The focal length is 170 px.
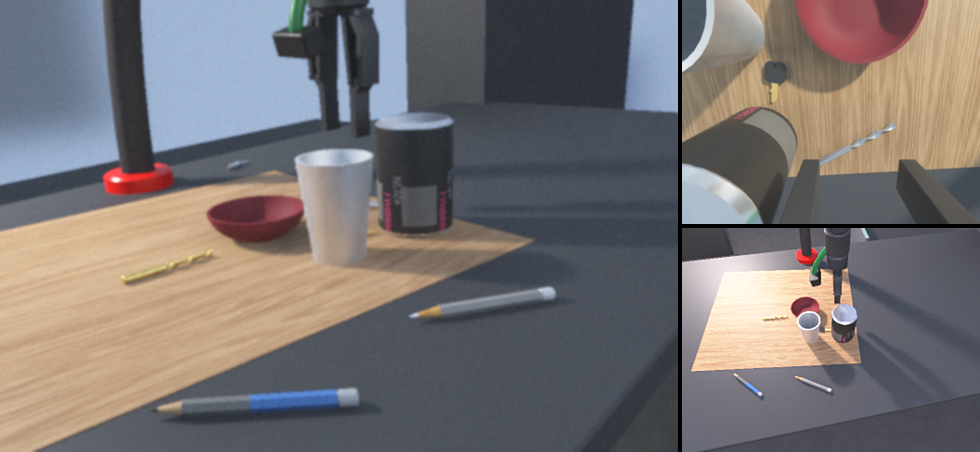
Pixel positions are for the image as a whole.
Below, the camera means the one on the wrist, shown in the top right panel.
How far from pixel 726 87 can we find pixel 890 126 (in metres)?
0.17

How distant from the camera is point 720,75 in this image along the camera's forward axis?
165mm

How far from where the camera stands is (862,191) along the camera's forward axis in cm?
20.5

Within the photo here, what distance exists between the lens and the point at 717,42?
0.262 feet

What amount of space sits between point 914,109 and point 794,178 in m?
0.15

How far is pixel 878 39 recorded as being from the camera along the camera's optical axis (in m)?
0.15

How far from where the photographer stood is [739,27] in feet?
0.32

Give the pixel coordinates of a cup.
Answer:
[720,33]

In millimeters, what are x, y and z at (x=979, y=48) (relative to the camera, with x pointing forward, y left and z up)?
(165, -142, 60)

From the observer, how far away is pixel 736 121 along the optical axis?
0.411ft

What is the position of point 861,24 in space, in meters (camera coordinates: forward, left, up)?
(0.153, -0.027, 0.077)

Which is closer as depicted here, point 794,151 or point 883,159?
point 794,151

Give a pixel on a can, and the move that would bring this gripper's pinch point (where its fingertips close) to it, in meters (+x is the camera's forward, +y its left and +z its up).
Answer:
(738,169), offset (-0.011, 0.060, 0.007)

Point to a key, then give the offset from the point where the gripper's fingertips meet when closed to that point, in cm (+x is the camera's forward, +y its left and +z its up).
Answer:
(774, 76), offset (6.8, 6.8, 6.7)

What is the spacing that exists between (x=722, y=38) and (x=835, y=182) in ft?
0.58

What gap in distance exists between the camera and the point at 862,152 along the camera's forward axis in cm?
19.1

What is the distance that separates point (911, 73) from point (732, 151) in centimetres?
16.3

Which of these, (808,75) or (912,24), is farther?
(808,75)

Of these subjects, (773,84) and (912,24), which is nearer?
(912,24)

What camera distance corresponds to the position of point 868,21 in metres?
0.15
